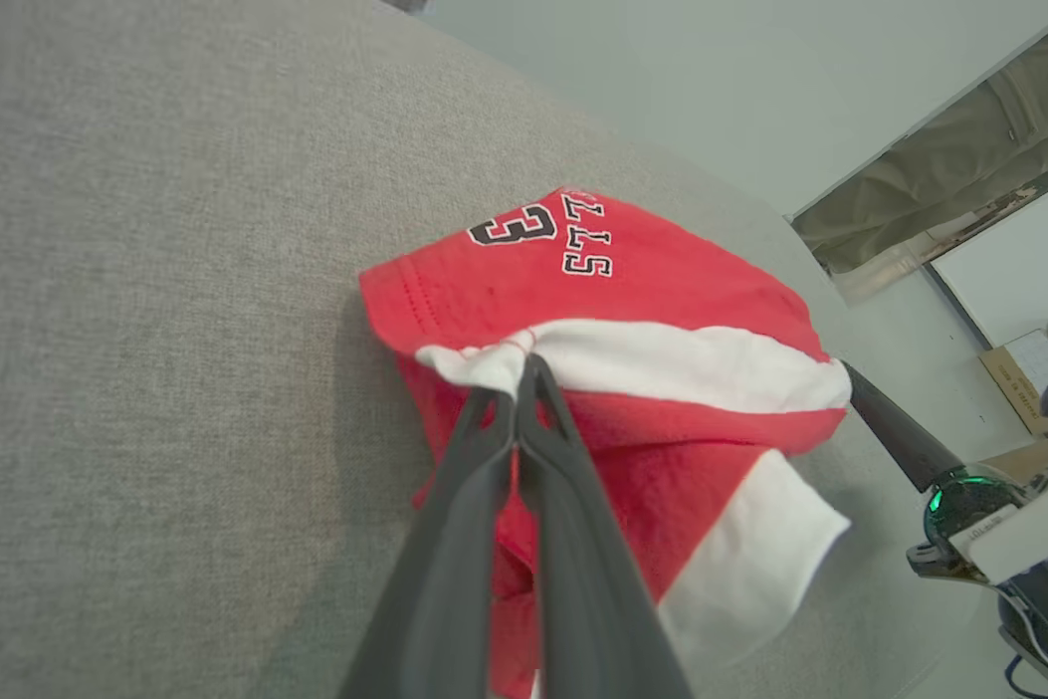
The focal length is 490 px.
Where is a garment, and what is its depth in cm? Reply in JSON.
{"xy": [705, 386], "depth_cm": 13.7}
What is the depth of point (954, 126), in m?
1.045
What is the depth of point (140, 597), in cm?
10.7
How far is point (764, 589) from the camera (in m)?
0.103
